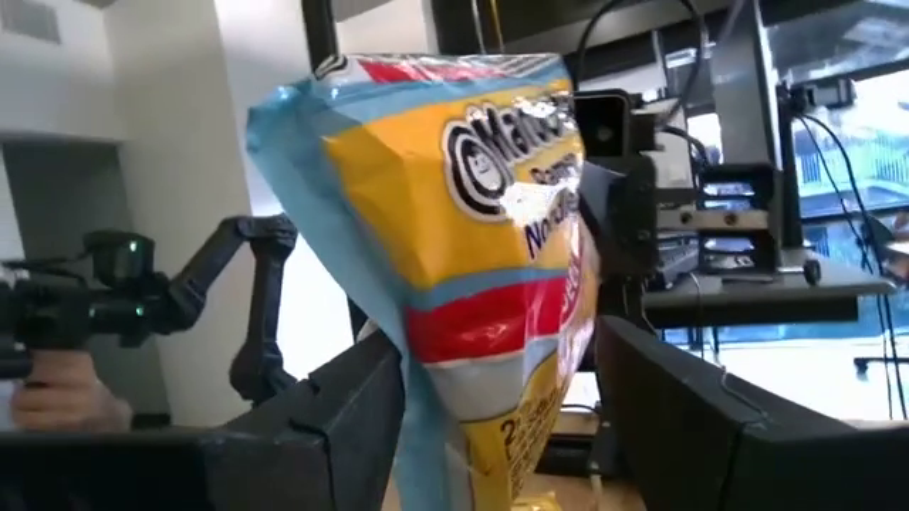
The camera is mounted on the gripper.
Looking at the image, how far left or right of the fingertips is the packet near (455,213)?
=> Left by 0.012 meters
